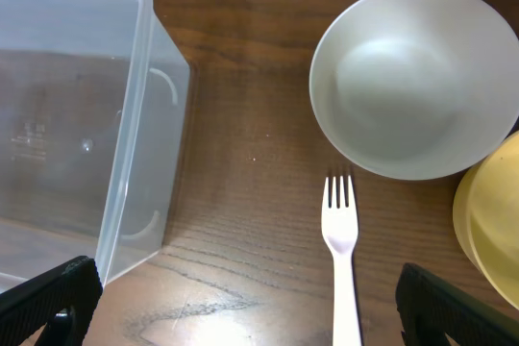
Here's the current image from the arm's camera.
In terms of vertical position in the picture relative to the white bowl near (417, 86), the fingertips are further down.
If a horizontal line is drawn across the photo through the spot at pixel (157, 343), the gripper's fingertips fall above it.
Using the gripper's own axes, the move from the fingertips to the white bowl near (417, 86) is 13 centimeters right, 3 centimeters up and 16 centimeters forward.
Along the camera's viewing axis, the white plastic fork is 23 centimeters out.
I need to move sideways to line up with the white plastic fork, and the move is 7 centimeters right.
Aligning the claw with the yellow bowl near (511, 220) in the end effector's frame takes 18 centimeters right and 5 centimeters down.
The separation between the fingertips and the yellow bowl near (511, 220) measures 22 centimeters.
